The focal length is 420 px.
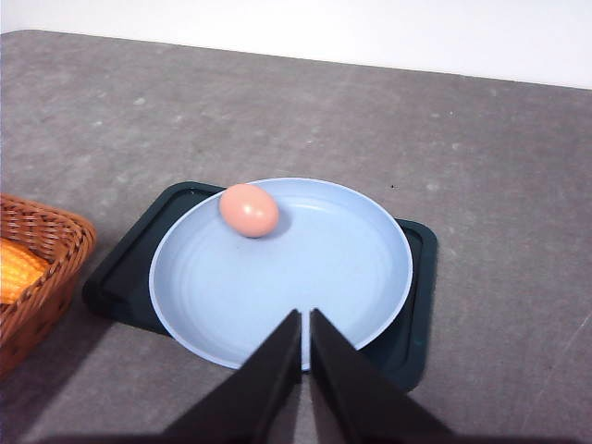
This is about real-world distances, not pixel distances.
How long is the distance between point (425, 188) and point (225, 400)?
15.28 inches

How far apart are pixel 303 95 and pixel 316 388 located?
533mm

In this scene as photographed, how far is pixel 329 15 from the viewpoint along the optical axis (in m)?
0.630

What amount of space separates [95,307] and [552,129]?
52.8 cm

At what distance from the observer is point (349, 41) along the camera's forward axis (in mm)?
646

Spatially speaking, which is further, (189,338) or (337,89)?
(337,89)

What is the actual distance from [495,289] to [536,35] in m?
0.415

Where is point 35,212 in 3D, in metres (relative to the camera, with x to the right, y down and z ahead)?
(-0.205, -0.007, 0.321)

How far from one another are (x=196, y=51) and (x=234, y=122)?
0.844ft

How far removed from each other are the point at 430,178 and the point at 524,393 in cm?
23.2

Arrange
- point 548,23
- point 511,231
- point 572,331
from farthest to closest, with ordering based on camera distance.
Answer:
point 548,23, point 511,231, point 572,331

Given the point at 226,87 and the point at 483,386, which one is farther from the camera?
the point at 226,87

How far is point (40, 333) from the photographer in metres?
0.300

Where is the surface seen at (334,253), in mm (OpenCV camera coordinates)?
(26, 28, 354)

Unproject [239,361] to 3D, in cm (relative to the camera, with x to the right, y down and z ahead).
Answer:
(-4.2, 9.2, 27.4)

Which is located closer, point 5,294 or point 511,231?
point 5,294

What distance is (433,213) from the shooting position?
0.403 meters

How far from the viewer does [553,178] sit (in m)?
0.439

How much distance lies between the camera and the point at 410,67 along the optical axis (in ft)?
2.111

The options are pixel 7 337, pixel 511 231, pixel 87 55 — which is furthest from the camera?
pixel 87 55

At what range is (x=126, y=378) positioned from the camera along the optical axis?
0.286 meters

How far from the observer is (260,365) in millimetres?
88

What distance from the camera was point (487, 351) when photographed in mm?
296
